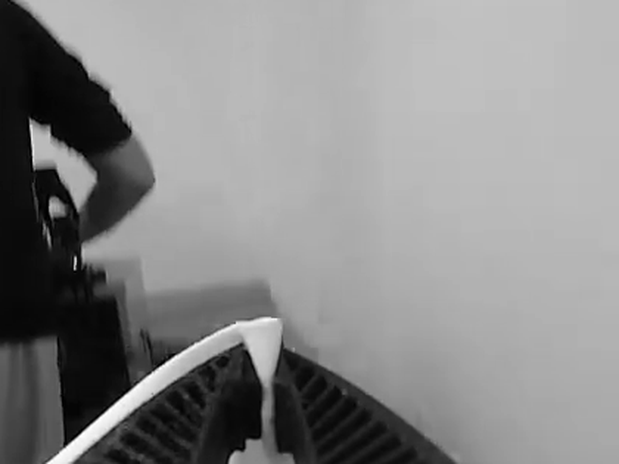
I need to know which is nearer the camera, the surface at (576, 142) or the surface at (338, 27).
The surface at (576, 142).
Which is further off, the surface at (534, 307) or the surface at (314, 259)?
The surface at (314, 259).
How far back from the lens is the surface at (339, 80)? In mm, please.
About 1018 millimetres.
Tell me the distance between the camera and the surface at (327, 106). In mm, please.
About 1061 millimetres.
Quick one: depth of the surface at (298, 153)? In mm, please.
About 1166 millimetres.
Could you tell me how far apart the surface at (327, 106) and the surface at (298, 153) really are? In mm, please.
About 131 millimetres.
